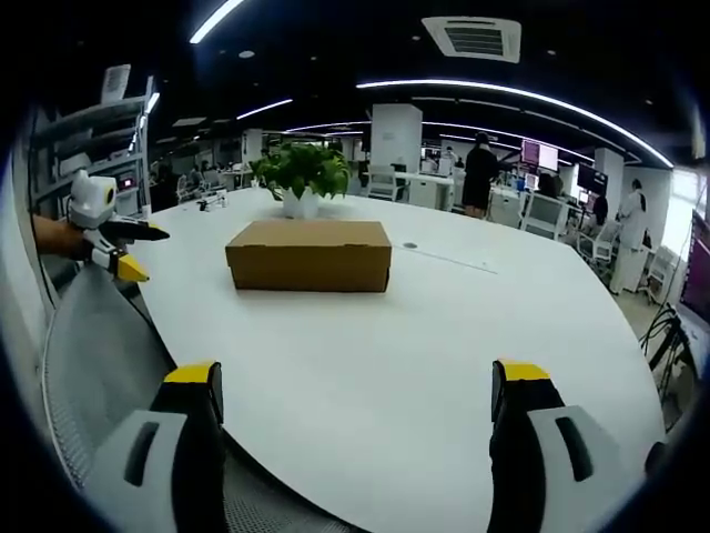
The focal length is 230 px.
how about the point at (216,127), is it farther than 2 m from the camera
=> Yep.
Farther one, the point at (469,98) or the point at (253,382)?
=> point at (469,98)
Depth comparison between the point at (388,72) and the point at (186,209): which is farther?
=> point at (388,72)
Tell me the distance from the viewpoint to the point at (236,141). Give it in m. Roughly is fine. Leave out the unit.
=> 5.4
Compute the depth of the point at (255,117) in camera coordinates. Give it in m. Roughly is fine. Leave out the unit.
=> 5.2
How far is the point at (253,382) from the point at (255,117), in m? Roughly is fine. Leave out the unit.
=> 7.0
